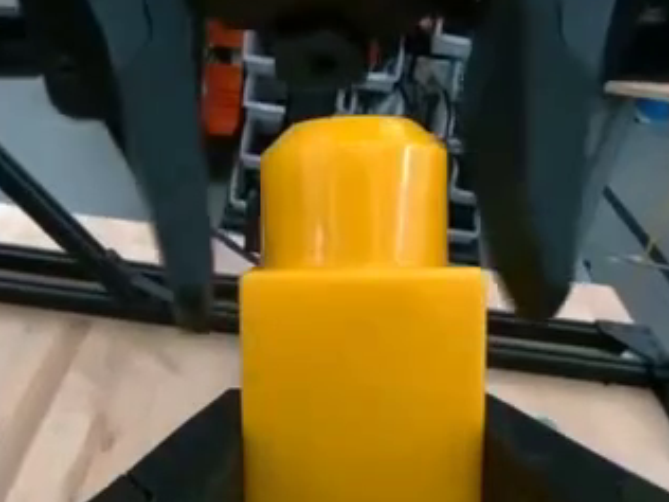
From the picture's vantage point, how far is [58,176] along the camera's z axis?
2.610 m

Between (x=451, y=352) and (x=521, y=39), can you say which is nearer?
(x=451, y=352)

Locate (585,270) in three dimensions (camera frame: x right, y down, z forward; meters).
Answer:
(0.956, 0.079, 2.700)

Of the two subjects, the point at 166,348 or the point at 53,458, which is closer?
the point at 53,458

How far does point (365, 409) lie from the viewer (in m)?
0.087

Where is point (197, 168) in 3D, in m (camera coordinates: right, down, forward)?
(-0.019, -0.012, 0.096)

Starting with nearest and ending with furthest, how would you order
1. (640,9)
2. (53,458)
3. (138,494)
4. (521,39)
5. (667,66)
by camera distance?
(138,494)
(521,39)
(640,9)
(667,66)
(53,458)

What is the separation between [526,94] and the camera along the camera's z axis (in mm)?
105

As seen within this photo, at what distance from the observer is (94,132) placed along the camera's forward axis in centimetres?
305.2

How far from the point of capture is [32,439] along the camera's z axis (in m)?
0.485

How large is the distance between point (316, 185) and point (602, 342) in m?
0.672

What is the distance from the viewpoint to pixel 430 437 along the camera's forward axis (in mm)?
87

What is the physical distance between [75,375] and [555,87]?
530 mm

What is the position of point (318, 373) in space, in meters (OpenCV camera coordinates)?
(-0.002, 0.016, 0.087)

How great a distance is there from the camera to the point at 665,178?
3755 mm

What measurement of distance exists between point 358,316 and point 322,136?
0.025 m

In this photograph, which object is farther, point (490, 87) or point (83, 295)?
point (83, 295)

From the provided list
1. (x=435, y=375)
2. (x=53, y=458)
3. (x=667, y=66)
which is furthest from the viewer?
(x=53, y=458)

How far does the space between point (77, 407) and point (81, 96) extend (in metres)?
0.442

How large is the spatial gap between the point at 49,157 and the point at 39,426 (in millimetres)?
2494

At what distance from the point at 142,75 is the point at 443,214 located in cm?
4.9

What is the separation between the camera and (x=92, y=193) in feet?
8.336

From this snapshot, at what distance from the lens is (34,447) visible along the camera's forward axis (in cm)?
48.0
